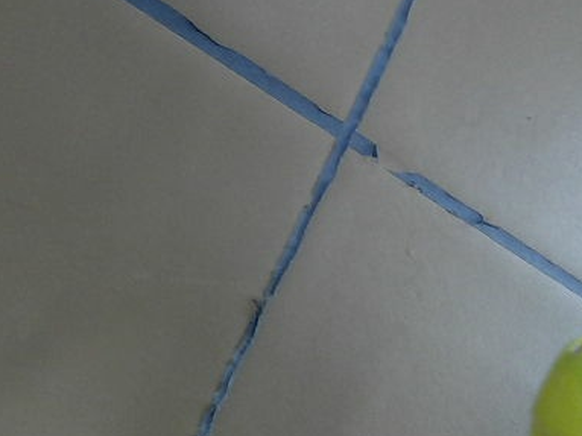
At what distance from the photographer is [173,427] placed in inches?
14.89

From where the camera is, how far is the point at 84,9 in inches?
12.99

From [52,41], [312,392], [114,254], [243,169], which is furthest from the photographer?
[312,392]

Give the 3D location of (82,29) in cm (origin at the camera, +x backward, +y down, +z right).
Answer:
(-33.1, -8.8, -9.7)

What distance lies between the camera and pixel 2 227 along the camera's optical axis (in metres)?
0.32

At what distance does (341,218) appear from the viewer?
1.365 feet

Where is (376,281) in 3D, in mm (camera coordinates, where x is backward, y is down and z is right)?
(-435, 39, 52)

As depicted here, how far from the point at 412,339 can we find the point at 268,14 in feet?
0.73

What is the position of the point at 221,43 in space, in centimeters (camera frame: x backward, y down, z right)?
(-36.6, -9.0, -3.6)

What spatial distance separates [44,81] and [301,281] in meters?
0.18

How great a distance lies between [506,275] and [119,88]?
29.5cm

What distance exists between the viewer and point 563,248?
0.52 metres

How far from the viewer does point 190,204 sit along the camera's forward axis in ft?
1.21

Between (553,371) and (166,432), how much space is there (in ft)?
0.80

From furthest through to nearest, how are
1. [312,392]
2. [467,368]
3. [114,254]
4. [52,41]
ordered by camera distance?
[467,368] > [312,392] > [114,254] > [52,41]

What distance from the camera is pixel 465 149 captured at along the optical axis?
1.503 feet

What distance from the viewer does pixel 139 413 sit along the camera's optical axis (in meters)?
0.37

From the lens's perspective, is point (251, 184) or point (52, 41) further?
point (251, 184)

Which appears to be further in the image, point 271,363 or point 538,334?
point 538,334

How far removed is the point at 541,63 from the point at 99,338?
33.9cm

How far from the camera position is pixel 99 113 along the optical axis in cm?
33.9

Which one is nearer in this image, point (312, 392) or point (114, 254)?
point (114, 254)

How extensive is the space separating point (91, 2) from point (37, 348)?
0.546ft
